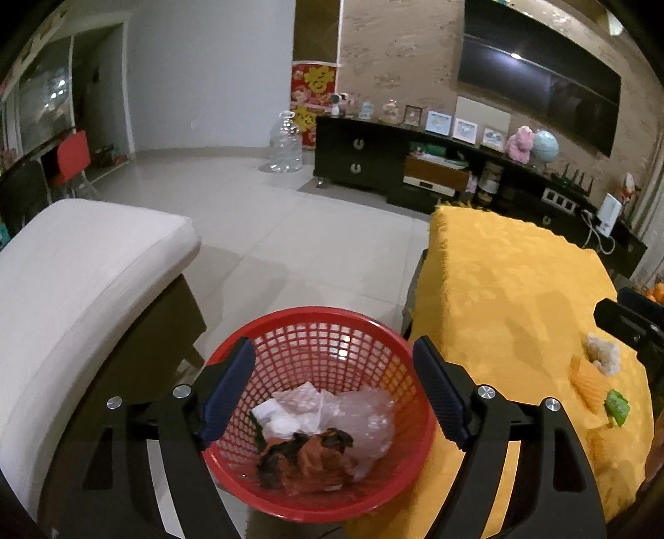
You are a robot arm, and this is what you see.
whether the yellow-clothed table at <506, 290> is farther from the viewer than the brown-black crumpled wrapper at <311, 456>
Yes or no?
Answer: Yes.
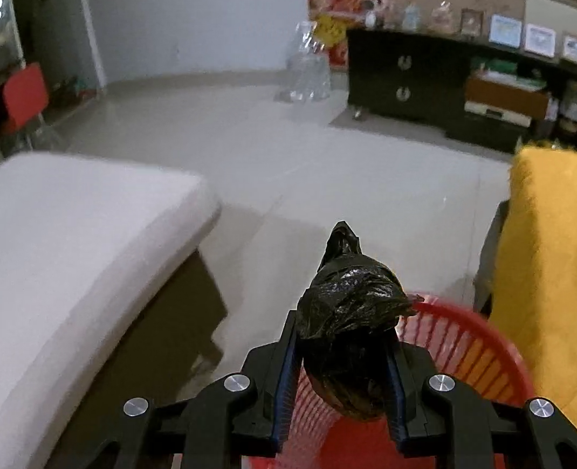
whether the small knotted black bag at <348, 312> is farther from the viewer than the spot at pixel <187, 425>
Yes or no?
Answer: Yes.
